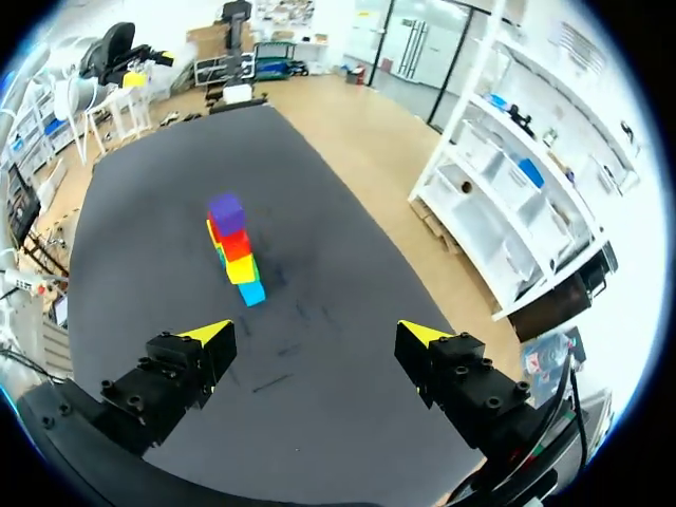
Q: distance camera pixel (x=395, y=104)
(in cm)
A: 288.6 cm
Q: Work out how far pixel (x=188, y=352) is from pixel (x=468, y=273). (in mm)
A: 1605 mm
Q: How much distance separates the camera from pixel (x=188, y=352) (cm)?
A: 6.3 cm
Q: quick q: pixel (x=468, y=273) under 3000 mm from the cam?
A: yes
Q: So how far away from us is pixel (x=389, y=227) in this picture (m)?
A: 1.388 m
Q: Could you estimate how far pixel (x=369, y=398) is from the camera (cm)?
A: 25.4 cm
